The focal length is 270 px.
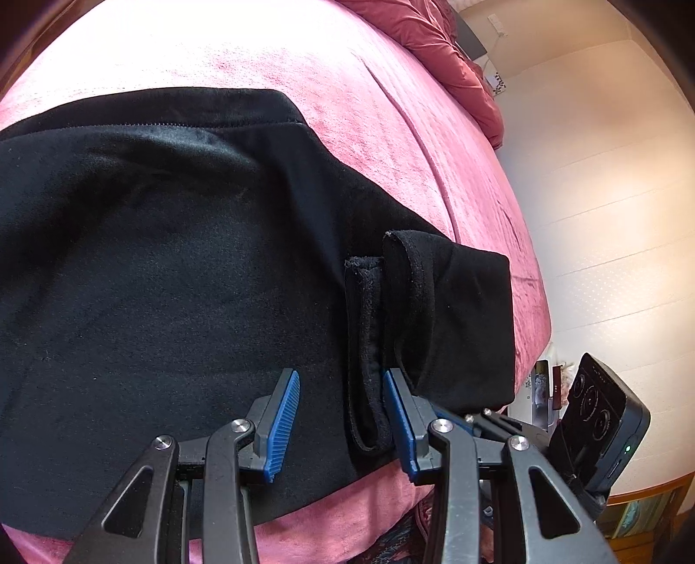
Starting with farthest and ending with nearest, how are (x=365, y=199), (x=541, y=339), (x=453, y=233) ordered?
(x=541, y=339) → (x=453, y=233) → (x=365, y=199)

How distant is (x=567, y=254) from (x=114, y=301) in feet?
6.800

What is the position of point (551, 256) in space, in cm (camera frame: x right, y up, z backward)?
(144.4, 32.3, -139.5)

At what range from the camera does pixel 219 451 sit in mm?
62

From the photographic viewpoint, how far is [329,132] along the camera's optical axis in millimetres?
219

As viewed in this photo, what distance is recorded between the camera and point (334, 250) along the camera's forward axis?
181 mm

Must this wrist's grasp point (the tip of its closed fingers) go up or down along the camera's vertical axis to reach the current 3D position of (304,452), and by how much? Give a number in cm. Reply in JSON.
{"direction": "down", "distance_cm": 4.8}

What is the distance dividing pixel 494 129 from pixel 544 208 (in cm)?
74.4

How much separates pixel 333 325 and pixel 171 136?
0.156m

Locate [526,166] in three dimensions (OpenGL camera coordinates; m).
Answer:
(1.401, 1.037, -1.462)

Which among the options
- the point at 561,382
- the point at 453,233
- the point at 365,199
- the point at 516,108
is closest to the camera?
the point at 365,199

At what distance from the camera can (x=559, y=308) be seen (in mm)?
1359

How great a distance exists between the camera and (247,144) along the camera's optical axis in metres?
0.144

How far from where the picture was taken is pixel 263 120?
0.146 m

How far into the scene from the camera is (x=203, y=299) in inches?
5.02

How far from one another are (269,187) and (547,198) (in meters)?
2.059

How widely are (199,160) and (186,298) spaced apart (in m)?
0.080

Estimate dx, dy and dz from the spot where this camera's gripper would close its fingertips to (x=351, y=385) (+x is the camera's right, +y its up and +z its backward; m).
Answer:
(0.007, -0.018, -0.038)

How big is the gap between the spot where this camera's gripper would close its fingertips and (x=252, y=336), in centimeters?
5.2

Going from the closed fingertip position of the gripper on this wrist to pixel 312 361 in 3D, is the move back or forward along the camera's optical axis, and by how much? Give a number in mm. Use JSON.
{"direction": "forward", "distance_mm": 29}

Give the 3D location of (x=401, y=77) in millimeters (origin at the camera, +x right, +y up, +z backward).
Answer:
(137, 517, -435)

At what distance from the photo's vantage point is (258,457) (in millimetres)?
66

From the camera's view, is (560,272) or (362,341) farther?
(560,272)

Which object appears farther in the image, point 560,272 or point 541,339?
point 560,272

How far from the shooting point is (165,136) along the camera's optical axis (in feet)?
0.334

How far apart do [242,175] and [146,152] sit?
6.4 centimetres
